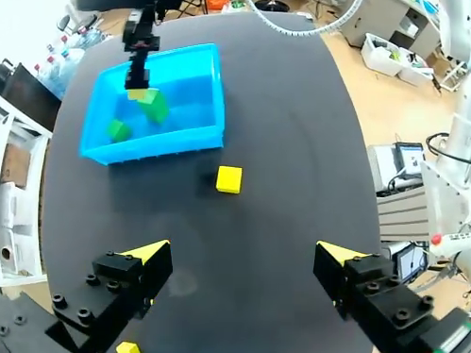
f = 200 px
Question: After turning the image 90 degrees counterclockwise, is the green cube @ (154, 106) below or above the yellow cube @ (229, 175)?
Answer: below

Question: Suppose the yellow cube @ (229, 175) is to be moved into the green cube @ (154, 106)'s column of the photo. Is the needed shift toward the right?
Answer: no

